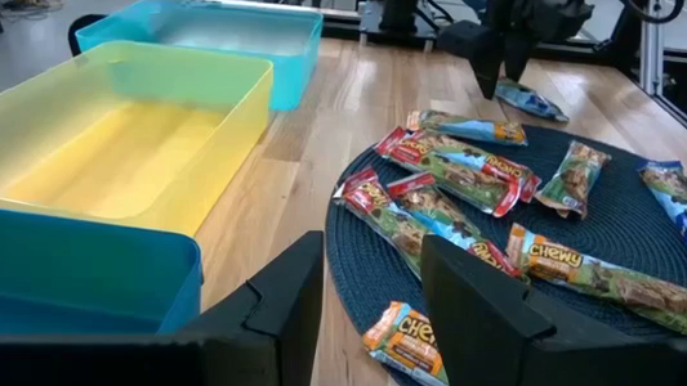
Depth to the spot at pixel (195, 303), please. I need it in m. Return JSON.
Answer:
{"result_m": 0.227}
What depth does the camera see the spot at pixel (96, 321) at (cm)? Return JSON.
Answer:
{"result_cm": 26.1}
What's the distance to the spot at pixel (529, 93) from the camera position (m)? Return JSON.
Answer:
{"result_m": 0.526}
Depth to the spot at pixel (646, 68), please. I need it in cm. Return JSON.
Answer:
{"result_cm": 60.0}
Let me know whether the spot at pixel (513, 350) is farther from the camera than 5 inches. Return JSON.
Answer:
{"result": false}
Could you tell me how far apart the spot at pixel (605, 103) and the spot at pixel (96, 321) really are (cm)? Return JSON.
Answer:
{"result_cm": 62.5}
